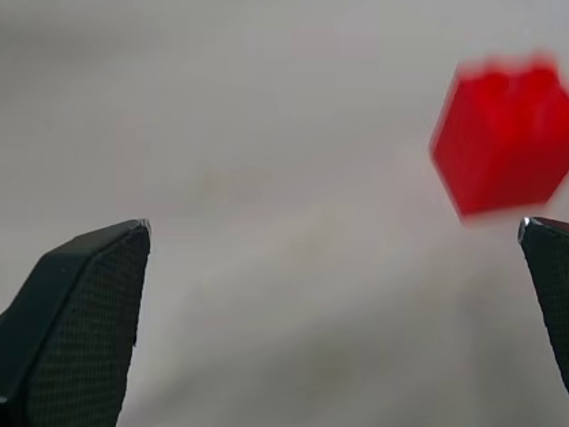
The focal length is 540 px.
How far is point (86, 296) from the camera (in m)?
0.071
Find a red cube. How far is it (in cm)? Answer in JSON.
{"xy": [511, 134], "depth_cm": 14.5}
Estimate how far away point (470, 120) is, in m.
0.159
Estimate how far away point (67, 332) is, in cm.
6.5
